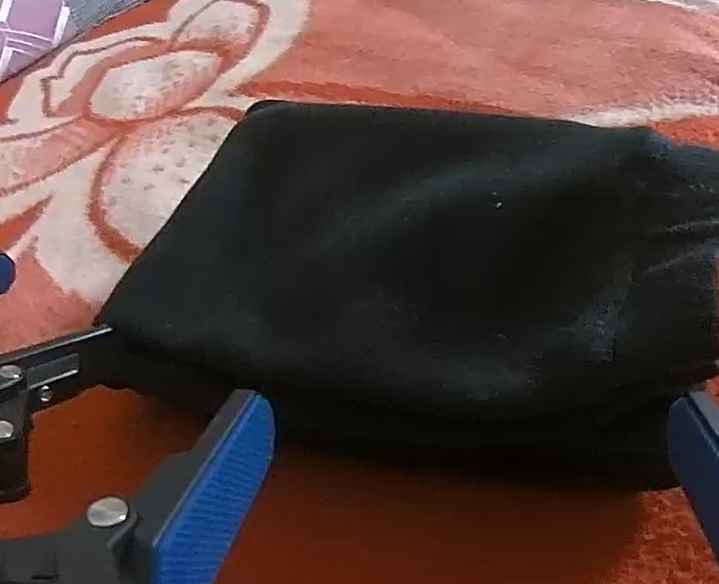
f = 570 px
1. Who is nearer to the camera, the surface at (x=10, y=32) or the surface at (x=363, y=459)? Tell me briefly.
The surface at (x=363, y=459), I think.
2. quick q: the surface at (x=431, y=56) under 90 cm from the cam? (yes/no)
Yes.
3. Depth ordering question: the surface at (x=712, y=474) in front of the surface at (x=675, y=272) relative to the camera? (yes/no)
Yes.
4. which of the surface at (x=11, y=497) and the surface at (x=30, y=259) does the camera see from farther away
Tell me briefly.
The surface at (x=30, y=259) is farther.
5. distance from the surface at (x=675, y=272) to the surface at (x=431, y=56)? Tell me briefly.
Just about 34 cm.
